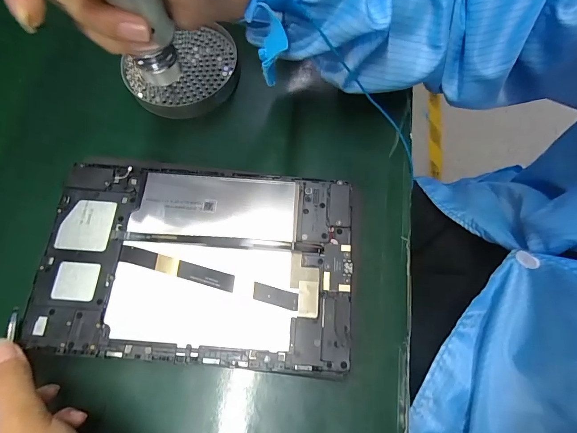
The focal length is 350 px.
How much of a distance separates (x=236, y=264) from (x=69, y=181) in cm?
16.0

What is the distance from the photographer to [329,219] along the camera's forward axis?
284 mm

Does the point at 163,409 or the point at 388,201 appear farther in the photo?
the point at 388,201

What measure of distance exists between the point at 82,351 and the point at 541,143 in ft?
4.061

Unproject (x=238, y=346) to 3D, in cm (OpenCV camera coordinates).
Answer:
(-3.6, 9.4, 25.5)

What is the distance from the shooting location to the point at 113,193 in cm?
29.3

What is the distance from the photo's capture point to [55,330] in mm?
258

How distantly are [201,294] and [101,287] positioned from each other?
77mm

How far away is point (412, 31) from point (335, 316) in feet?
0.757

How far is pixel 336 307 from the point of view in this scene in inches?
10.35

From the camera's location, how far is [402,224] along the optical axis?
31.2 cm

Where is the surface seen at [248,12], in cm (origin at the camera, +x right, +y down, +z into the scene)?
(-2.5, -13.0, 21.7)

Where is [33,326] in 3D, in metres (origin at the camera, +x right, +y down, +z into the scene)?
(-0.186, 0.080, 0.259)

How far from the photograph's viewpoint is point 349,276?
0.882 ft

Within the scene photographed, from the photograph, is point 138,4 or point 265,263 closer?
point 138,4

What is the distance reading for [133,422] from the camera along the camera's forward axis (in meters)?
0.263

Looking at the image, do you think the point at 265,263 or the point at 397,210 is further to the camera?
the point at 397,210

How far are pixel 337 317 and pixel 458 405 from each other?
0.223 m

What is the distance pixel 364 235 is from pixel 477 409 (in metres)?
0.243

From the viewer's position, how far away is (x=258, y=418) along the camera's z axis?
0.264 metres

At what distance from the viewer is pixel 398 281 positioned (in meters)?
0.292
